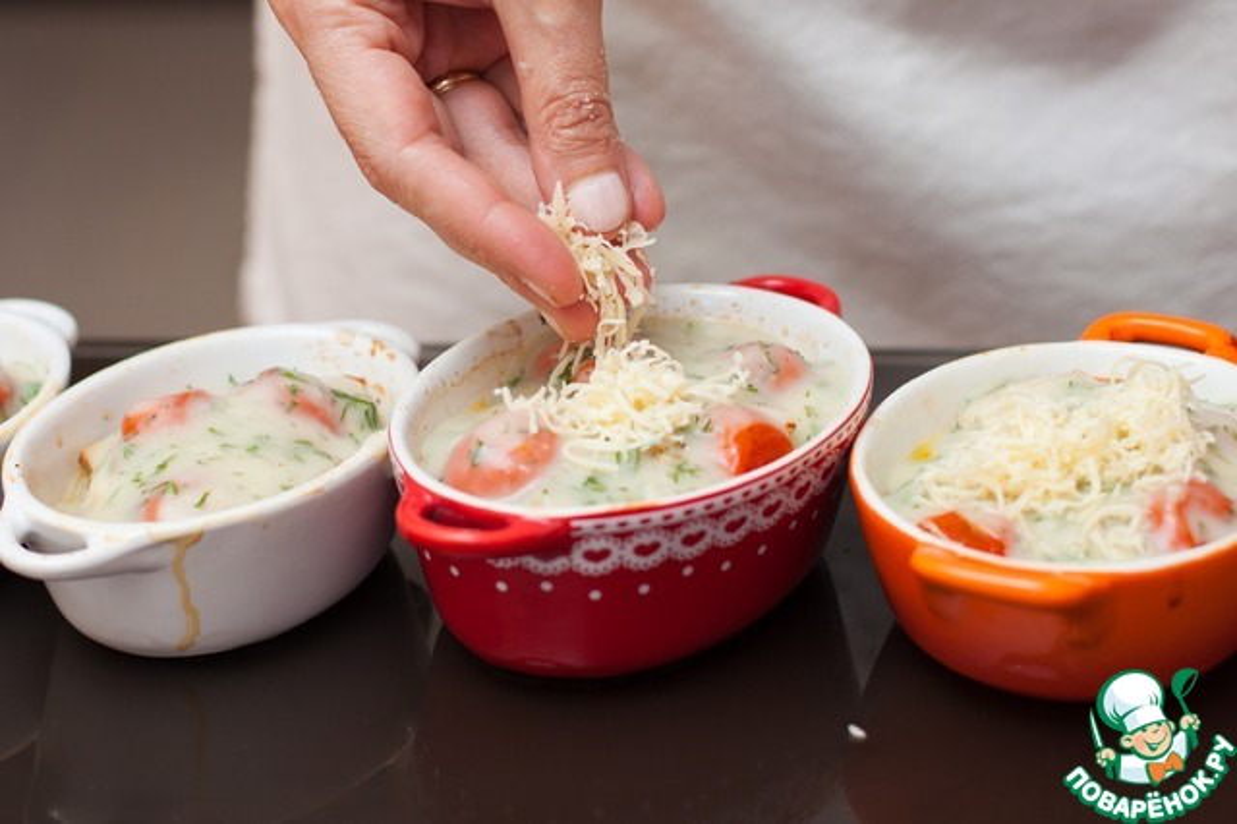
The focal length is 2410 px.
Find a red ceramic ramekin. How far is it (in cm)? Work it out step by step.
Position in the image: (631, 546)
Opposite edges: (430, 588), (866, 407)
Size in the image = √((866 − 430)² + (588 − 407)²) = 472 px
Real size ≈ 12.5 cm
Distance = focal length × real size ÷ size in the image = 2410 × 12.5 ÷ 472 = 63.8 cm
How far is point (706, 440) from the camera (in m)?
0.66
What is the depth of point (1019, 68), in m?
0.81
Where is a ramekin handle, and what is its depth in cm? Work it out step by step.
Position in the image: (1002, 581)
Opposite edges: (911, 563), (1098, 596)
Size in the image = √((1098 − 911)² + (596 − 563)²) = 190 px
Real size ≈ 4.6 cm
Distance = focal length × real size ÷ size in the image = 2410 × 4.6 ÷ 190 = 58.3 cm
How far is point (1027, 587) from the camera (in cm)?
58.3
